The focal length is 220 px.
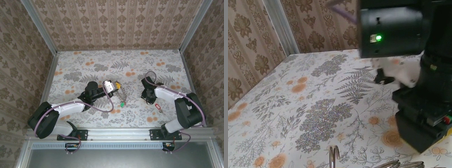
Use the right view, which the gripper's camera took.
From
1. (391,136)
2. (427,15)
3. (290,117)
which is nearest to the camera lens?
(427,15)

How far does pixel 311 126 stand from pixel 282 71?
323 millimetres

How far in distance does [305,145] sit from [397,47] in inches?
10.35

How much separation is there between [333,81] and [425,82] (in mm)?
332

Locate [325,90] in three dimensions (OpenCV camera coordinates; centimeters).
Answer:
(-3.6, 1.6, 53.4)

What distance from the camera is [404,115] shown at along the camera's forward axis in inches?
10.97

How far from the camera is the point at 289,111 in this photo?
0.495m

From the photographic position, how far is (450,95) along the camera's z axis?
0.233m

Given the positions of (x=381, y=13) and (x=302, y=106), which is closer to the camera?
(x=381, y=13)

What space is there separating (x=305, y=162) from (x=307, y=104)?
16.9cm

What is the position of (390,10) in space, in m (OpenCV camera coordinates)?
(0.043, -0.062, 0.194)

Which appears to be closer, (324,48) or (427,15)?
(427,15)

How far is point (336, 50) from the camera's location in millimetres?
723

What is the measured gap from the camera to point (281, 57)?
0.832 meters

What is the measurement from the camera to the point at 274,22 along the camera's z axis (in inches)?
31.12

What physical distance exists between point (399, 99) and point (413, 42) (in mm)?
82

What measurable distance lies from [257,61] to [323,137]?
44.5cm

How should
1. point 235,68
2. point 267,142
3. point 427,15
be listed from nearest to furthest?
point 427,15 < point 267,142 < point 235,68

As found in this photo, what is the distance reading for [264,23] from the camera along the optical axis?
0.756 metres

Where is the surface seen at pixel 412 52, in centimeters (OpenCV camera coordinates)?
(6.6, -2.9, 20.8)

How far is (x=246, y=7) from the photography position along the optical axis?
69.1 cm

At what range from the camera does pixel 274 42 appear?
2.614ft

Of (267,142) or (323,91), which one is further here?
(323,91)
